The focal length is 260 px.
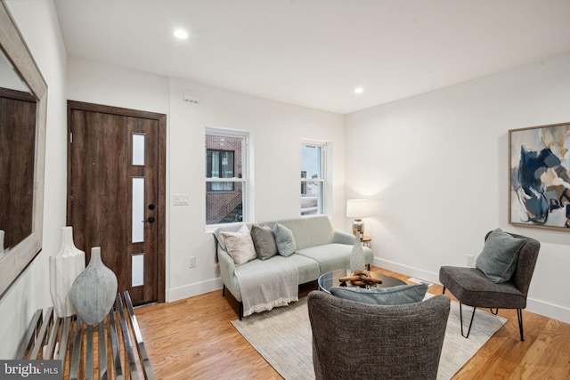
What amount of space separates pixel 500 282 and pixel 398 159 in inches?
83.8

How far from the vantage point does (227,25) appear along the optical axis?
2.11 metres

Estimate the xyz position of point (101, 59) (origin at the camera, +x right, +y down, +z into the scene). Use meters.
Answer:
(-1.87, -1.33, 2.66)

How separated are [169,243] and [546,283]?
13.5 ft

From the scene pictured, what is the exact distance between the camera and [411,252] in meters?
3.88

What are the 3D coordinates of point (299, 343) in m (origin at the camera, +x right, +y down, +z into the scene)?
(0.13, 1.32, 2.25)

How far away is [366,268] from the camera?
399 centimetres

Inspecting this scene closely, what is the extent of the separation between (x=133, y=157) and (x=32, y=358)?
2.35 m

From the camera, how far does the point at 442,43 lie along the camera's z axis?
7.74ft

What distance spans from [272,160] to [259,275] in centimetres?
180

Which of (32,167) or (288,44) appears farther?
(288,44)

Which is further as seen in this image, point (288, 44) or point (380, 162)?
point (380, 162)

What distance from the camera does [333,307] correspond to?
1.14m

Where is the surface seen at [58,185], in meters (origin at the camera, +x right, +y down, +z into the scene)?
(-1.84, -0.04, 2.12)

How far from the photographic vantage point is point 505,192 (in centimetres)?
299

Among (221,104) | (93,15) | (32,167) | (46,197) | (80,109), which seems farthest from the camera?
(221,104)

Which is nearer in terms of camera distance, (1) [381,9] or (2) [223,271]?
(1) [381,9]

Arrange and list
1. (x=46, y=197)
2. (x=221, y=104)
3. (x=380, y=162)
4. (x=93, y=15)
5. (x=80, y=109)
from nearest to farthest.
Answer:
(x=46, y=197) < (x=93, y=15) < (x=80, y=109) < (x=221, y=104) < (x=380, y=162)

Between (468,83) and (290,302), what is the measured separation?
11.3 feet

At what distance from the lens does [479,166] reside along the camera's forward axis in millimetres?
3182

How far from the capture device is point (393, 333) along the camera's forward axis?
1.10 metres

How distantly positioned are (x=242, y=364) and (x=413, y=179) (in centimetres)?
324

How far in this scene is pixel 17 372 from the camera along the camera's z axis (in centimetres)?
83
